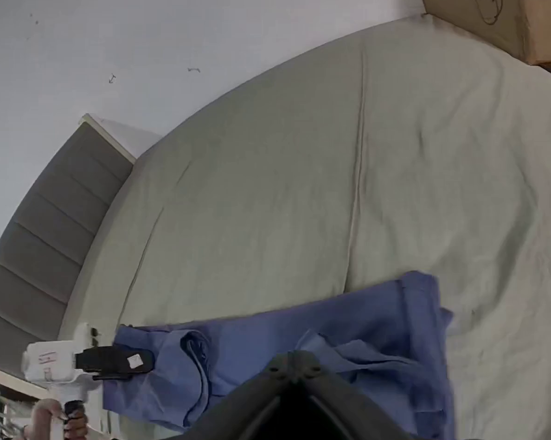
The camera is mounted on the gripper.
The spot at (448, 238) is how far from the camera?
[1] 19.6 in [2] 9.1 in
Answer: 2
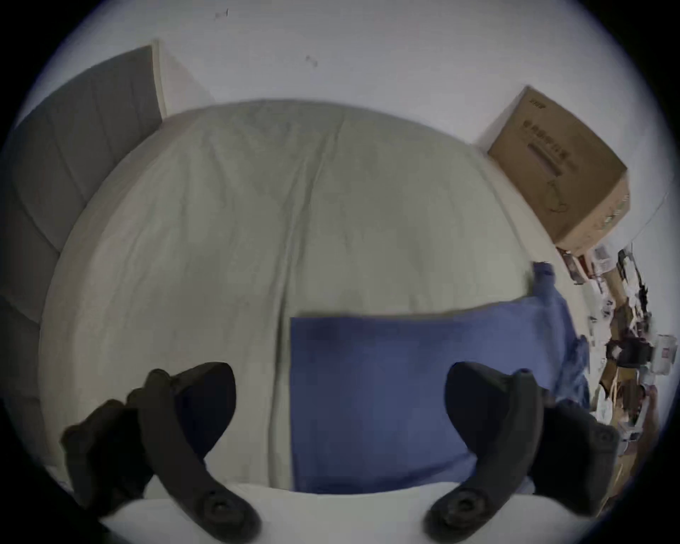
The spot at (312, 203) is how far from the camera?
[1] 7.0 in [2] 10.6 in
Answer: 2
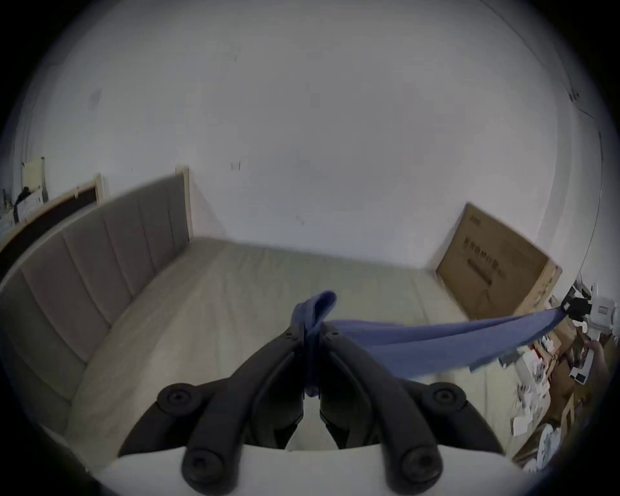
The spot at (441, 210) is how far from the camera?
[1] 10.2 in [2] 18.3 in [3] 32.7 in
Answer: 3
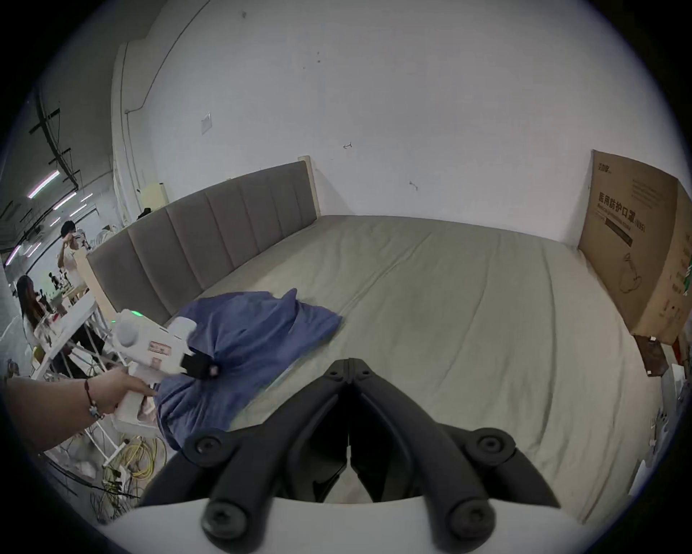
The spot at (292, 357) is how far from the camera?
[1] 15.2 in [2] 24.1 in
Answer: 1
